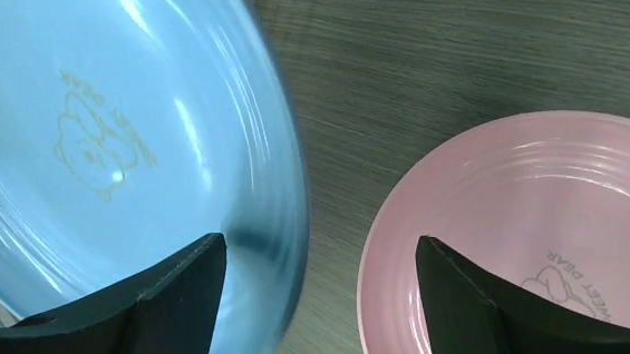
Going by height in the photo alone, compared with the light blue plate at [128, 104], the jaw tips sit lower.
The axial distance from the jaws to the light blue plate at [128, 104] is 32 millimetres.
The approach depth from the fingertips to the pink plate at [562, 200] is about 57 millimetres.
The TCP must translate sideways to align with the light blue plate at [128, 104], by 63 millimetres left.
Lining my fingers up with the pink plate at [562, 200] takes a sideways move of 122 millimetres right.
